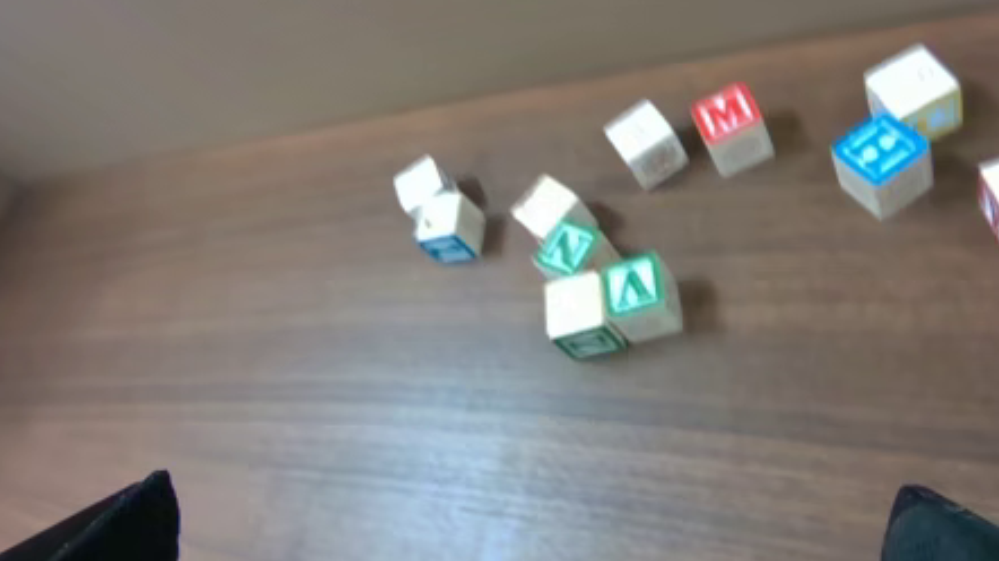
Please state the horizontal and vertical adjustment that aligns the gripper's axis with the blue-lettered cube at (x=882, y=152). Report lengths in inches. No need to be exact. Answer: right 6 in, down 1 in
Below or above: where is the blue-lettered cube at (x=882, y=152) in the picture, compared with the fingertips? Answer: above
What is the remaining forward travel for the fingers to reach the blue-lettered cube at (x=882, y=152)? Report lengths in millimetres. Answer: 247 mm
